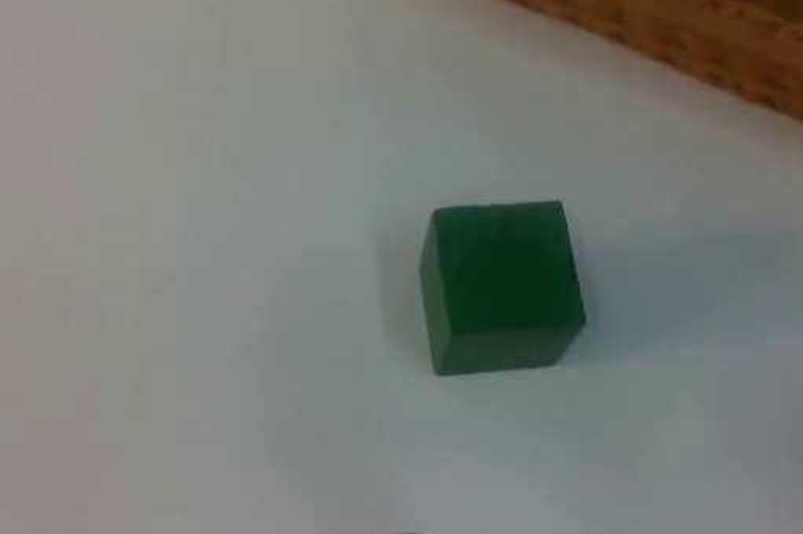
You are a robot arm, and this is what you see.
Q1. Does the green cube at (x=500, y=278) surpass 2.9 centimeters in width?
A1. yep

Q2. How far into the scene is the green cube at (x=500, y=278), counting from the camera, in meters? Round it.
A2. Roughly 0.34 meters from the viewpoint.

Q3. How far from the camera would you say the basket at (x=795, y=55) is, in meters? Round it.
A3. Looks like 0.37 meters.

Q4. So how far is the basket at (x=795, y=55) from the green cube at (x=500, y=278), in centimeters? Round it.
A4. It's about 15 centimeters.

